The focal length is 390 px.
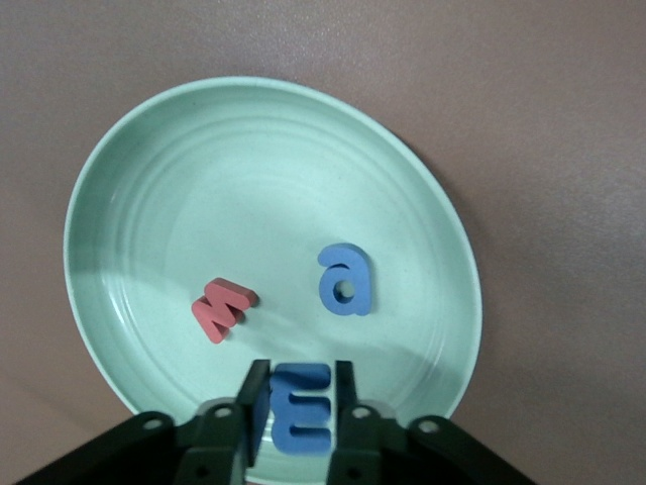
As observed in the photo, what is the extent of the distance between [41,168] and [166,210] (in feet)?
0.268

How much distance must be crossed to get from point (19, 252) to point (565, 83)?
300 mm

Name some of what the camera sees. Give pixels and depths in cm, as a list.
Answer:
- green plate (253, 182): 18.5 cm

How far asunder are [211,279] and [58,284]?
0.108 meters

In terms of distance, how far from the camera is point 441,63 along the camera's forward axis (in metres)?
0.157

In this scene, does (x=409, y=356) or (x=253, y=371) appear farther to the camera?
(x=409, y=356)

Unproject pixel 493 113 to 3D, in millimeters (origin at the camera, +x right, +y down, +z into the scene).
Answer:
(68, -54, 157)

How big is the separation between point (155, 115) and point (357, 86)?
0.087 m

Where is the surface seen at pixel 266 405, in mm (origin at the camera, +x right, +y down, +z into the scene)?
(-23, 63, 155)

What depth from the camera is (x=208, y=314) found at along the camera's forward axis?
20.3cm

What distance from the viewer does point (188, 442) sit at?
0.109 m

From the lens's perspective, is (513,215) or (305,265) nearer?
(513,215)

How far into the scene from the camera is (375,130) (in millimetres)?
141

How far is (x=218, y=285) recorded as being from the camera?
19.8cm

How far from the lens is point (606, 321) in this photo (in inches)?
6.71

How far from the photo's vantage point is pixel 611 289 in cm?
16.6

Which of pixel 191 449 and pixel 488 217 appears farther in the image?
pixel 488 217

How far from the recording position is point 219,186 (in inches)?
7.45
